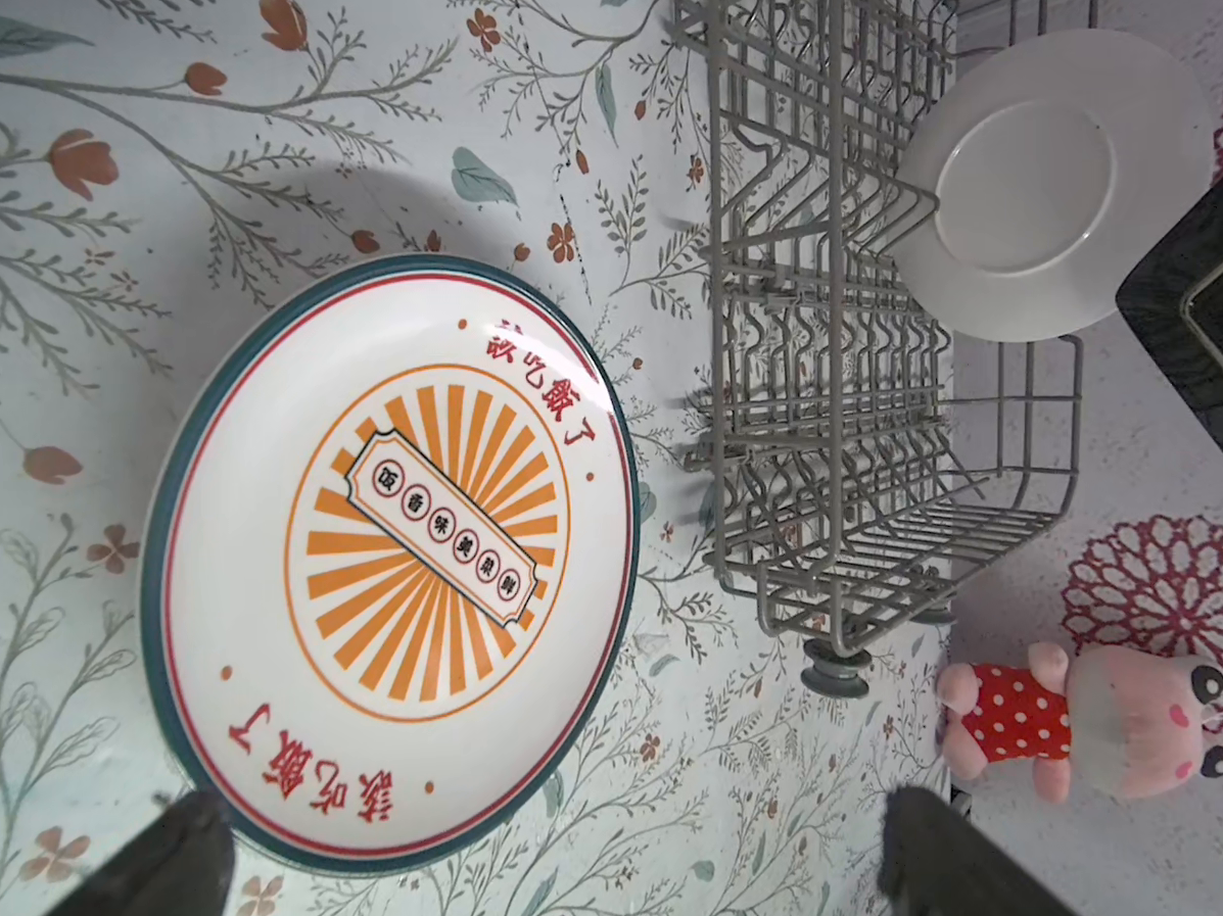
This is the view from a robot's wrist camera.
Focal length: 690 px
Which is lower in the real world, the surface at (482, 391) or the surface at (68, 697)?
the surface at (68, 697)

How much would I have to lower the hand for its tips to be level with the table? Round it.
15 cm

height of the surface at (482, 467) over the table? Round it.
2 cm

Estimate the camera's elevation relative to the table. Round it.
22 cm

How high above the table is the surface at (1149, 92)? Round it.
15 cm

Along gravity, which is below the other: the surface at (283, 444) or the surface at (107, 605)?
the surface at (107, 605)

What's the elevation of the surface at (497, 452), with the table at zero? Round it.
2 cm

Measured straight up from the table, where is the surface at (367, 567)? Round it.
2 cm

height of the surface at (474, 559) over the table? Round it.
2 cm

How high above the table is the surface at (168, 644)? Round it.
3 cm

